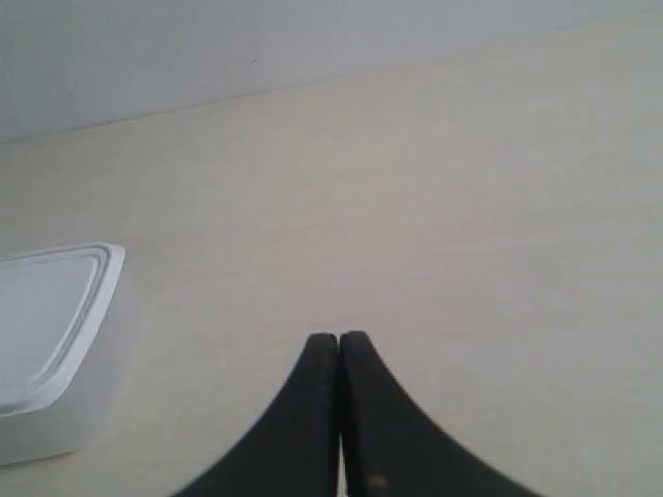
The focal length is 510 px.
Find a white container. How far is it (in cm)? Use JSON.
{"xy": [67, 326], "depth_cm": 31.3}
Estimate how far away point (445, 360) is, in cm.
31.0
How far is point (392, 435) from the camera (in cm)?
7.5
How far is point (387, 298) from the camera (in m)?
0.358
